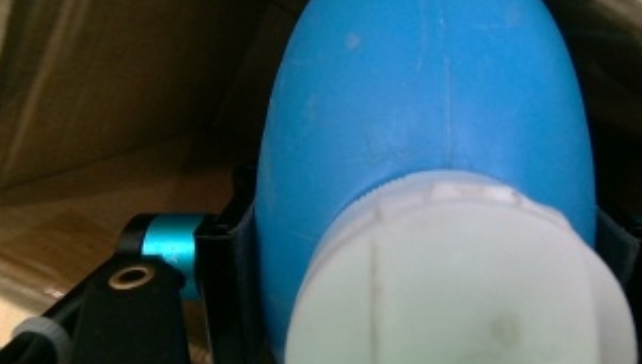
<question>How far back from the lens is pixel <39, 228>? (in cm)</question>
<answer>about 11.0 cm</answer>
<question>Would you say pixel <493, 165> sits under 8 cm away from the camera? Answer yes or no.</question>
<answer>yes</answer>
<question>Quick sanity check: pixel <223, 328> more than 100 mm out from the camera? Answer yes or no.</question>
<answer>no</answer>
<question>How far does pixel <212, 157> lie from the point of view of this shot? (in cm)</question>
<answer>about 21.1 cm</answer>
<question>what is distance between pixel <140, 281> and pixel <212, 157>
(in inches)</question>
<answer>about 5.6 in</answer>
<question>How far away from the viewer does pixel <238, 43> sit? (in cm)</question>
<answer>about 22.4 cm</answer>
